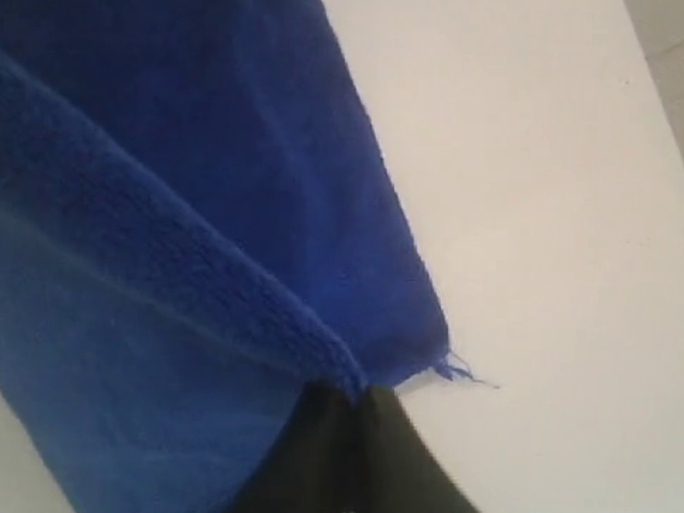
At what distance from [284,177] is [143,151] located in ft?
0.199

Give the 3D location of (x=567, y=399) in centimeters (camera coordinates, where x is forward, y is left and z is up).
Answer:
(39.5, -12.7, -8.1)

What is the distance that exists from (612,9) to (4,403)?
1.641ft

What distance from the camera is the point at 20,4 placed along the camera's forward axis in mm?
256

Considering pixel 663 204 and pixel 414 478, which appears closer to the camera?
pixel 414 478

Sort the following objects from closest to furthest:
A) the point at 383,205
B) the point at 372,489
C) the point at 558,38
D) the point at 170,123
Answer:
the point at 372,489, the point at 170,123, the point at 383,205, the point at 558,38

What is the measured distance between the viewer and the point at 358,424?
100 mm

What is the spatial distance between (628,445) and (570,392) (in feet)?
0.182

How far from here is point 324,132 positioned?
0.319 m

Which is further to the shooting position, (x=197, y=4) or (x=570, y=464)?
(x=570, y=464)

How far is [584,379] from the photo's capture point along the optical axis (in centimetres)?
40.8

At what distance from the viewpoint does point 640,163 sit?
1.648 feet

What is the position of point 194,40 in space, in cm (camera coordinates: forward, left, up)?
(29.2, 6.2, 9.0)

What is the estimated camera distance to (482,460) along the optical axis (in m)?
0.348

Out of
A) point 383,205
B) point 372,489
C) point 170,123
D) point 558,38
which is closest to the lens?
point 372,489

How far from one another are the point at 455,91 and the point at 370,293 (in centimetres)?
15.1

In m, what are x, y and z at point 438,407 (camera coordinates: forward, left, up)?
(0.340, -0.047, -0.074)

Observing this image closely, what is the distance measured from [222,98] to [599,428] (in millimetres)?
282

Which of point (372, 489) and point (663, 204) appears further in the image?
point (663, 204)

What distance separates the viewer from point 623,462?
40.9cm

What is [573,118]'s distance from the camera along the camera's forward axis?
0.467 meters

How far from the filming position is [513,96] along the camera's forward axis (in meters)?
0.435

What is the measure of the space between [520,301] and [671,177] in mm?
215
